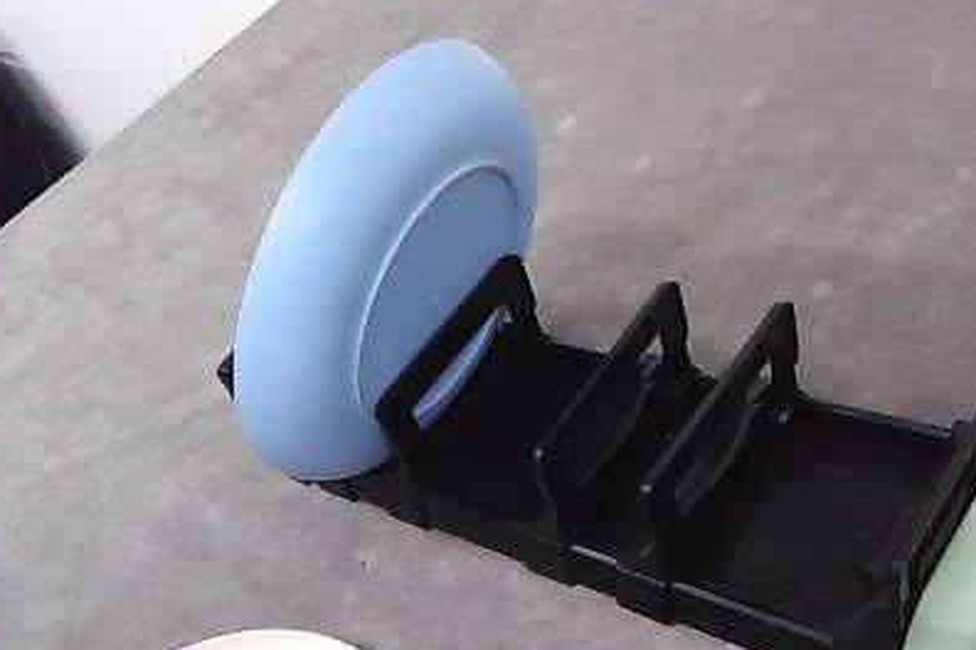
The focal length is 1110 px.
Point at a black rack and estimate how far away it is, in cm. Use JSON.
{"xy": [743, 508], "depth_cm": 45.6}
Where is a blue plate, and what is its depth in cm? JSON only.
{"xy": [415, 188], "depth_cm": 41.8}
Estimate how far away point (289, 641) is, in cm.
47.2
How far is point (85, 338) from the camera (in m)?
0.743
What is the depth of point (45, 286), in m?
0.810
